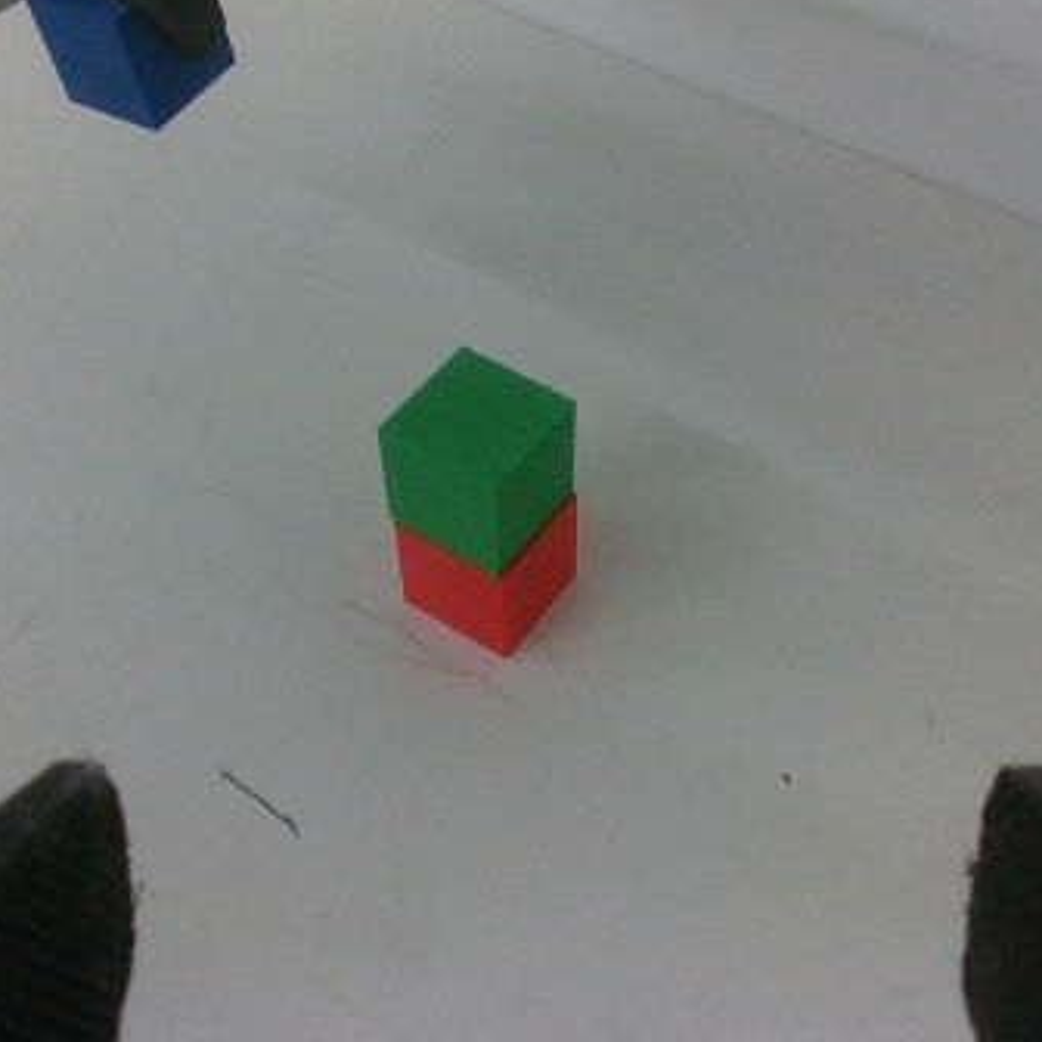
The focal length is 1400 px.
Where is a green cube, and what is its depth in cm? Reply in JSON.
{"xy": [482, 432], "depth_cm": 48.0}
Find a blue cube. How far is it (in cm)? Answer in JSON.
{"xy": [128, 79], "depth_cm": 49.5}
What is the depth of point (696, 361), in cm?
65.2
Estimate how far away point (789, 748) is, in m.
0.518
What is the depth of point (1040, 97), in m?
0.660
